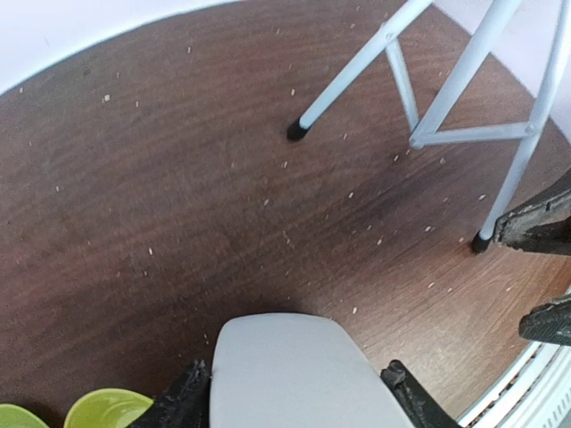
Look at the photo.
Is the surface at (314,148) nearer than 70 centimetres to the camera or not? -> yes
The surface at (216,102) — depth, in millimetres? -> About 337 millimetres.
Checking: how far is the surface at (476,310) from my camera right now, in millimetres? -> Around 268 millimetres.
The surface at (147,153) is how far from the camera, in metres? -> I'd say 0.300 metres.
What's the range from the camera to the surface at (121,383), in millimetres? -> I'd say 209 millimetres.
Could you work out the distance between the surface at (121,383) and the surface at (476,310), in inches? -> Close to 13.9 inches.
